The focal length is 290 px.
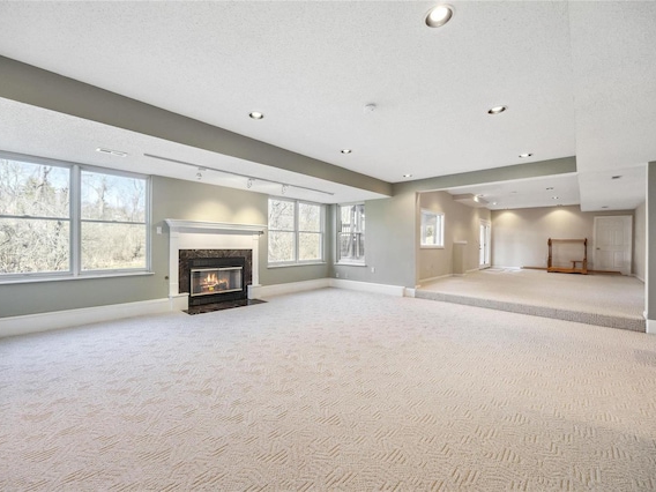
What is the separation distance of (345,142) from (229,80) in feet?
6.30

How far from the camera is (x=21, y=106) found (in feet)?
7.76

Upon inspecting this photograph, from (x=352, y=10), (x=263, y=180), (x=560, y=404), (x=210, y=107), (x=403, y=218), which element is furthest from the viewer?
(x=403, y=218)

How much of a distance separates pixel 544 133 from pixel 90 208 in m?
6.31

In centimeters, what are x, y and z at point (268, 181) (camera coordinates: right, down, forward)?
(-109, -116, 526)

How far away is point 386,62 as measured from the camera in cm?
226

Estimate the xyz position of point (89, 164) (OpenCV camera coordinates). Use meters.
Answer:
(-3.53, -1.20, 4.19)

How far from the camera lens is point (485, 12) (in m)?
1.77

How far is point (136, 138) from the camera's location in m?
3.07

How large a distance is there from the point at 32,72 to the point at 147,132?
2.93 feet

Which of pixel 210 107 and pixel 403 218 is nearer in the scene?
pixel 210 107

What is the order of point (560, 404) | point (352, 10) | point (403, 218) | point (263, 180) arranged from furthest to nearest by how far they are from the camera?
1. point (403, 218)
2. point (263, 180)
3. point (560, 404)
4. point (352, 10)

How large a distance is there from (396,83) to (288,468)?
2.90 metres

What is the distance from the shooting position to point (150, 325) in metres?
4.15

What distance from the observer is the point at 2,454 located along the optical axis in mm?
1611

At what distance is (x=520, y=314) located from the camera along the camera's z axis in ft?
16.8

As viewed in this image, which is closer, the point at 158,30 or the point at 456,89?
the point at 158,30

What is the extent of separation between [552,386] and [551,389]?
0.28 feet

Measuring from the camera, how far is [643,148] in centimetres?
352

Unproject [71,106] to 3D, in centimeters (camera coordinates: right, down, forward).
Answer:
(-227, -123, 249)

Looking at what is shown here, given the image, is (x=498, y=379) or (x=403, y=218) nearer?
(x=498, y=379)

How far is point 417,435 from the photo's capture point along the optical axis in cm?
191

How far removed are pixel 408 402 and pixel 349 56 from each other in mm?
2658
